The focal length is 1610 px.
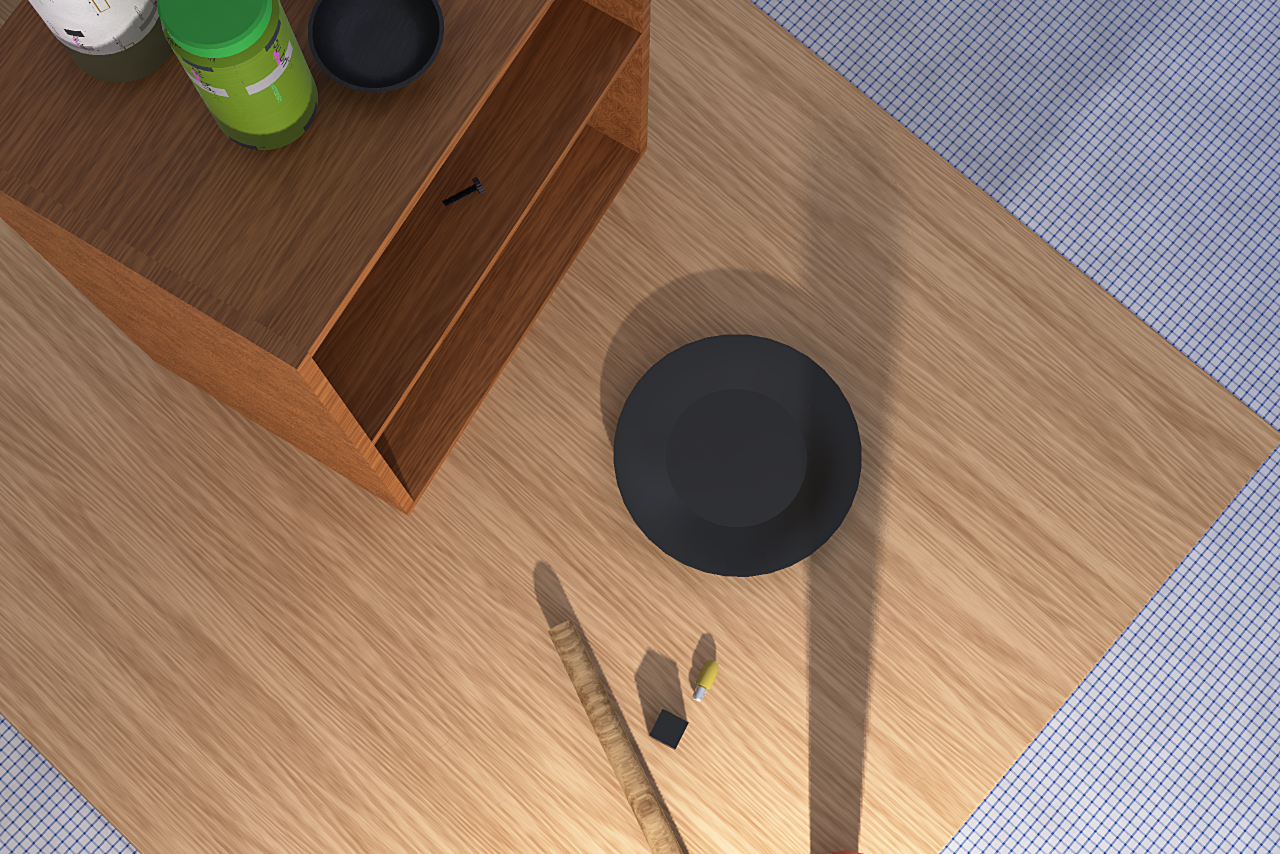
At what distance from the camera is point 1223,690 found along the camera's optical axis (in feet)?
7.01

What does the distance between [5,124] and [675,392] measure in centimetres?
69.3

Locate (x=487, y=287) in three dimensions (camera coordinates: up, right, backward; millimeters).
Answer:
(137, -150, -1575)

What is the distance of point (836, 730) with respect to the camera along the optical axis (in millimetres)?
1492

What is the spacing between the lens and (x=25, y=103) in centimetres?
106.0

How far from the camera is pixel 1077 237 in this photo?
89.80 inches

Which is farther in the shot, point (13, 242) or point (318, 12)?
point (13, 242)

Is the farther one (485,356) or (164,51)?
(485,356)

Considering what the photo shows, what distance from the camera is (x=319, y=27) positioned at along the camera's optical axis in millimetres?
1054

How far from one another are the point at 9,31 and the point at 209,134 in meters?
0.16

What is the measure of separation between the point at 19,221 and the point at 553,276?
0.56 metres

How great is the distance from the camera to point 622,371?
1.57 metres

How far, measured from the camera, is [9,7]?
1.66 meters

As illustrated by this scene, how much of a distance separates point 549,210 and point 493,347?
0.15m

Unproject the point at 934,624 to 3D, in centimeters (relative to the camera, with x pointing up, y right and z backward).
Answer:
(-18.6, 27.8, -151.5)

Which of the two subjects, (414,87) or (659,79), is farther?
(659,79)

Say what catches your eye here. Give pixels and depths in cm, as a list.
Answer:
- bowl (375, 41): 106.7 cm
- cube (668, 729): 146.4 cm

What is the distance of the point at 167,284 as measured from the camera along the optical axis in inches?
40.59
